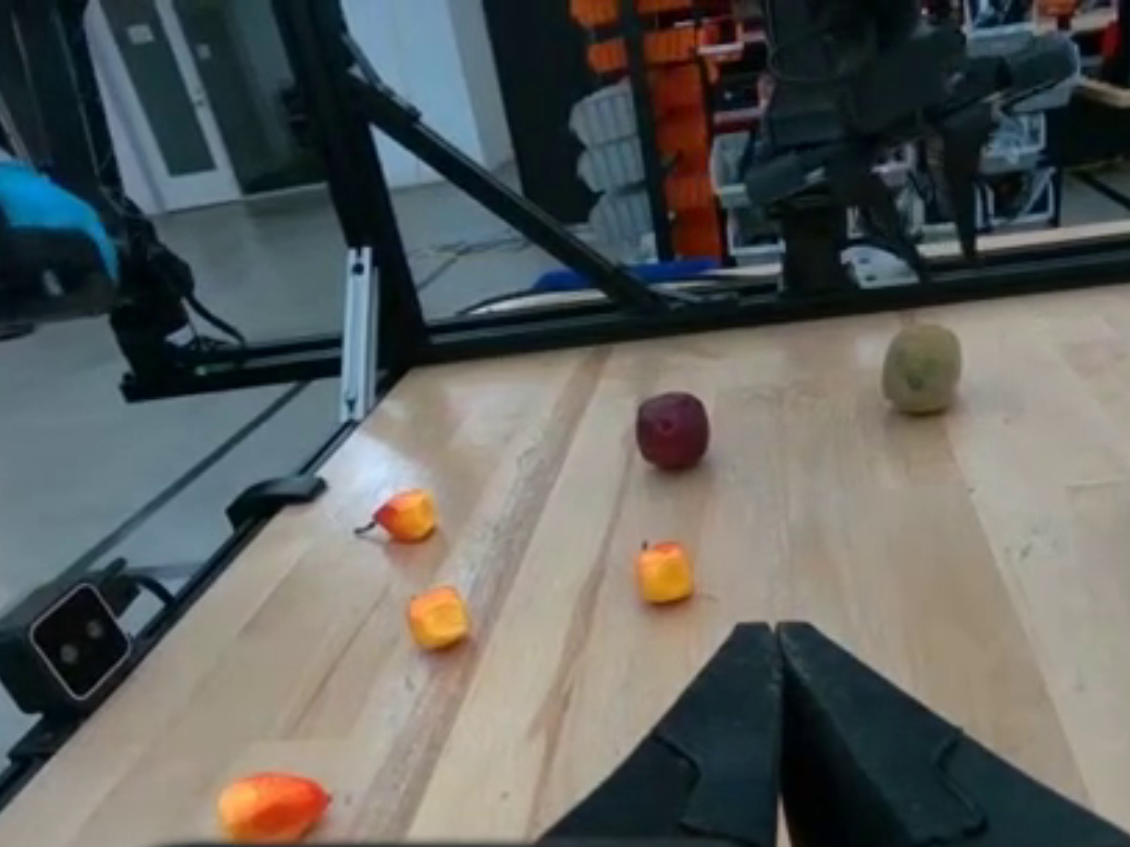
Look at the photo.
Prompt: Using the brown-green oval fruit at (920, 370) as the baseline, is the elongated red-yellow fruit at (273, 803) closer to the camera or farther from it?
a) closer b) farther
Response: a)

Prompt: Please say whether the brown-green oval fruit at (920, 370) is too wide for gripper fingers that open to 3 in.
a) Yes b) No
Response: b)

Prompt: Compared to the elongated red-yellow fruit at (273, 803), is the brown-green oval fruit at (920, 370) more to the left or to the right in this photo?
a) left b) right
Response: b)

